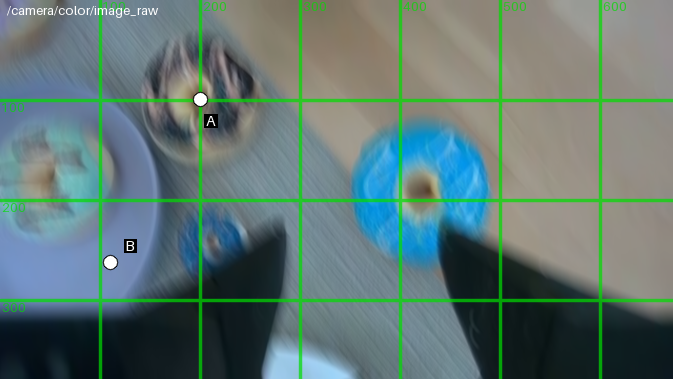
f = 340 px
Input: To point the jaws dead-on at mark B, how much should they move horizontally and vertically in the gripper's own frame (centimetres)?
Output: Left: 17.8 centimetres, down: 8.3 centimetres.
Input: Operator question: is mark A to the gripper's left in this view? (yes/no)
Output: Yes.
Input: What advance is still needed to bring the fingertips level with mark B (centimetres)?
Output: About 11.9 centimetres.
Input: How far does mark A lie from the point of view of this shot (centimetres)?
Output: About 24.9 centimetres.
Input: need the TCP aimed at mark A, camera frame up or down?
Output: Up.
